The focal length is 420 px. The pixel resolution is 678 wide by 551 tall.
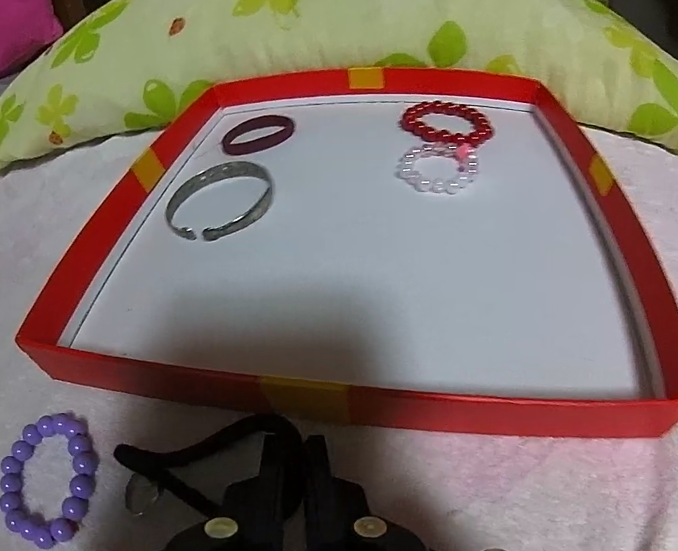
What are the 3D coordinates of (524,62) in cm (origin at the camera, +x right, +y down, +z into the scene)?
(14.8, -17.1, 27.2)

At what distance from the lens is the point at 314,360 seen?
15.1cm

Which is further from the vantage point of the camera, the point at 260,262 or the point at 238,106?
the point at 238,106

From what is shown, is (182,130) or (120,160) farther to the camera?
(120,160)

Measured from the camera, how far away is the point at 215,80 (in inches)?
12.15

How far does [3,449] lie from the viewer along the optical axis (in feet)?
0.427

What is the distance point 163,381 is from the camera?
12.9 centimetres

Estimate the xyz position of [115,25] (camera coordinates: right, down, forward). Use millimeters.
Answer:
(-210, -264, 319)

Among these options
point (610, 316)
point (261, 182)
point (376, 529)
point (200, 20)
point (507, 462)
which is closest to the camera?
point (376, 529)

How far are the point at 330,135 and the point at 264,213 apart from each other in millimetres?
88

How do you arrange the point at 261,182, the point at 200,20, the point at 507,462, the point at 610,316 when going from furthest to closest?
the point at 200,20
the point at 261,182
the point at 610,316
the point at 507,462

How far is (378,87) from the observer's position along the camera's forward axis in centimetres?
30.4

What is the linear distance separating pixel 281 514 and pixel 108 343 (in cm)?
12.6

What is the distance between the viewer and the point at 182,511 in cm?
11.4

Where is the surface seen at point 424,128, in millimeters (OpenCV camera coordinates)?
(56, -95, 251)

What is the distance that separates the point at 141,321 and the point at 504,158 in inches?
8.82

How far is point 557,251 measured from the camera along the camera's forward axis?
18.2cm

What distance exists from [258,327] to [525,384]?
0.106 m

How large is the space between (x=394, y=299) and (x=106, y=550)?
5.79 inches

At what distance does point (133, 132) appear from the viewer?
0.356 m

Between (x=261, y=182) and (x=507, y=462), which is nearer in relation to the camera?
(x=507, y=462)

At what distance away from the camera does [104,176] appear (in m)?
0.292

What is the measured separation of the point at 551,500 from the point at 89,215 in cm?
30.7
